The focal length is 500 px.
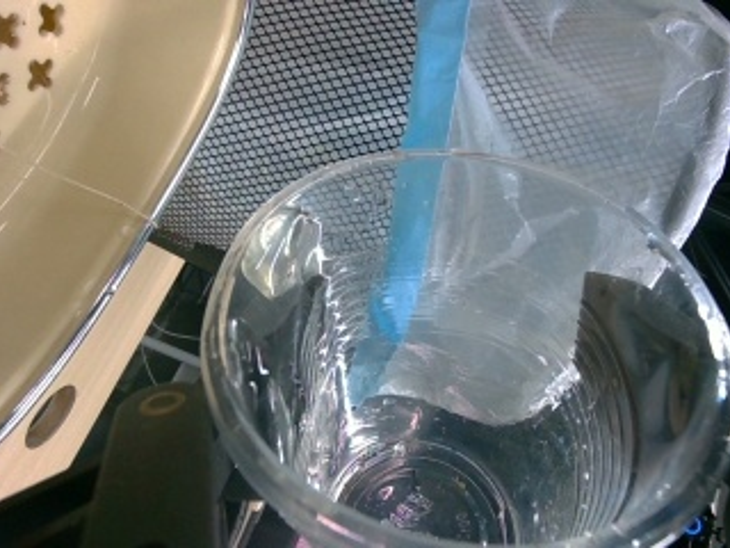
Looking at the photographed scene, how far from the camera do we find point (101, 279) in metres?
0.12

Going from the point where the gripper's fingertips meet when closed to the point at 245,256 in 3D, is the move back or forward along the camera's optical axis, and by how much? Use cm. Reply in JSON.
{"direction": "back", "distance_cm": 1.9}

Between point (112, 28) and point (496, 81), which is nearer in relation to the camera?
point (112, 28)

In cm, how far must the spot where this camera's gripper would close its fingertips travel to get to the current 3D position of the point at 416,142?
6.5

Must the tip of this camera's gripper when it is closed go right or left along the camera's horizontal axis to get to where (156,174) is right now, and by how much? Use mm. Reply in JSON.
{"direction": "left", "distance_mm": 68}

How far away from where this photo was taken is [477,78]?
162 millimetres

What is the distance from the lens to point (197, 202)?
0.788ft

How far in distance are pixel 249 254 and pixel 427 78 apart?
0.297 feet

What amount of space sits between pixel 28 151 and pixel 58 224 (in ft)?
0.05

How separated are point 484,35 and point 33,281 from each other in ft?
0.49

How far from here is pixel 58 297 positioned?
112 mm

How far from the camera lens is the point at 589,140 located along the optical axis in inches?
6.26

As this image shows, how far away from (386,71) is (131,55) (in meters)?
0.09

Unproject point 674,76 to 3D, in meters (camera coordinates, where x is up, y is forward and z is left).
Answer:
(0.067, 0.159, -0.105)

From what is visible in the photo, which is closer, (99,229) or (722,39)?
(99,229)

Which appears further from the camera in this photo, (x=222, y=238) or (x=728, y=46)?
(x=222, y=238)

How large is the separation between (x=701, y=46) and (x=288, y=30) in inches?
5.74

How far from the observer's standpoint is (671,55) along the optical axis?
16.0cm

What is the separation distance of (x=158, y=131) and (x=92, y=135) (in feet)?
0.05

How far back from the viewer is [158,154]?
0.12 metres

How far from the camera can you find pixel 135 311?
45.3cm

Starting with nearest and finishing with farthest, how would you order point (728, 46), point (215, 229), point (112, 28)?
point (112, 28), point (728, 46), point (215, 229)

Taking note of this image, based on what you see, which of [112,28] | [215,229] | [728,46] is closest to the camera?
[112,28]

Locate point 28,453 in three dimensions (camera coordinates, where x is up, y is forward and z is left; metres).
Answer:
(-0.135, 0.391, 0.252)

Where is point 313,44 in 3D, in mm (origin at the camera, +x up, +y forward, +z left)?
(86, 188, 19)

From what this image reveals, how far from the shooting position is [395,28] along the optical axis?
182 mm

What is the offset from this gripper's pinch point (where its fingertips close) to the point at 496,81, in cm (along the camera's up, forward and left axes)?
(7.3, 5.2, -2.6)
